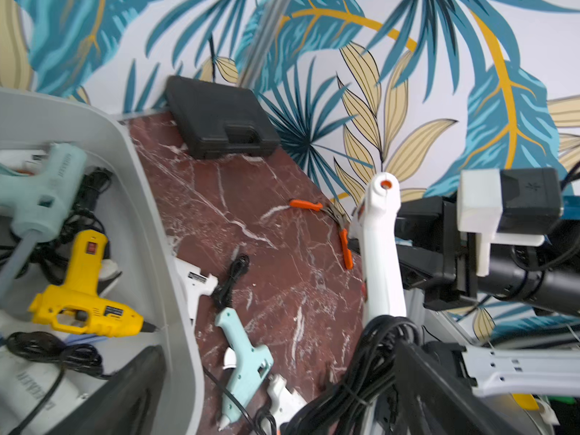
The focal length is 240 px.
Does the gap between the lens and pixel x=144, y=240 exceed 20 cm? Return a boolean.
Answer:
true
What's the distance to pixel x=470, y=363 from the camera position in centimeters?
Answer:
41.2 cm
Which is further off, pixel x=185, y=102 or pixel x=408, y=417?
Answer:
pixel x=185, y=102
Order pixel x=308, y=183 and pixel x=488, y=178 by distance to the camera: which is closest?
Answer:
pixel x=488, y=178
